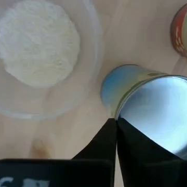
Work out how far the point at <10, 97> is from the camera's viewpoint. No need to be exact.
That's 0.22 metres.
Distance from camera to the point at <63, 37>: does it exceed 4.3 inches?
Yes.
